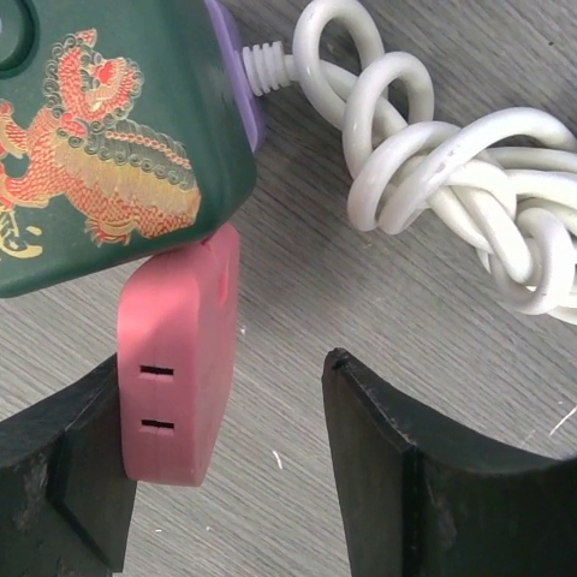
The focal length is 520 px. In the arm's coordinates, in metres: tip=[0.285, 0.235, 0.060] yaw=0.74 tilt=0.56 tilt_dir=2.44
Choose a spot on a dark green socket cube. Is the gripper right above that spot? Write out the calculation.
Dark green socket cube: at (59, 107)
Where the gripper would land: (235, 357)
Offset right in the picture ≈ -0.025 m
Offset up in the picture ≈ 0.066 m
Picture right, in the arm's axes = (cos(yaw), sin(yaw)) = (cos(0.74), sin(0.74)) = (0.738, 0.674)
Picture up, in the arm's axes = (-sin(yaw), cos(yaw)) = (-0.674, 0.738)
Move = offset right × picture right + offset up × picture up = -0.025 × (0.738, 0.674) + 0.066 × (-0.674, 0.738) = (-0.063, 0.032) m
New position = tip + move = (0.285, 0.235) + (-0.063, 0.032) = (0.222, 0.267) m
Length of the move = √((-0.063)² + 0.032²) = 0.071 m
Lined up (within 0.02 m)? 0.071 ≥ 0.02, so no
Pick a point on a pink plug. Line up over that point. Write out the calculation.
Pink plug: at (179, 293)
Where the gripper would land: (235, 357)
Offset right in the picture ≈ -0.007 m
Offset up in the picture ≈ 0.032 m
Picture right, in the arm's axes = (cos(yaw), sin(yaw)) = (cos(0.74), sin(0.74)) = (0.738, 0.674)
Picture up, in the arm's axes = (-sin(yaw), cos(yaw)) = (-0.674, 0.738)
Move = offset right × picture right + offset up × picture up = -0.007 × (0.738, 0.674) + 0.032 × (-0.674, 0.738) = (-0.027, 0.019) m
New position = tip + move = (0.285, 0.235) + (-0.027, 0.019) = (0.258, 0.254) m
Length of the move = √((-0.027)² + 0.019²) = 0.033 m
Already lined up (within 0.02 m)? 0.033 ≥ 0.02, so no
